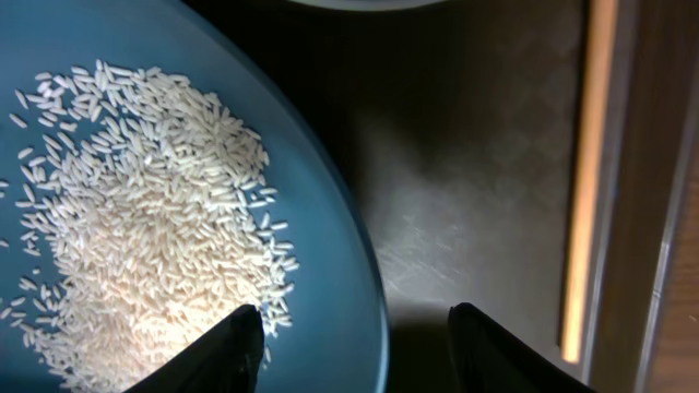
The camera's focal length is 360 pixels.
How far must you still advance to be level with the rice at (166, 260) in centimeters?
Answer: Looks like 4 cm.
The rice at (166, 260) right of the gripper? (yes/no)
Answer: No
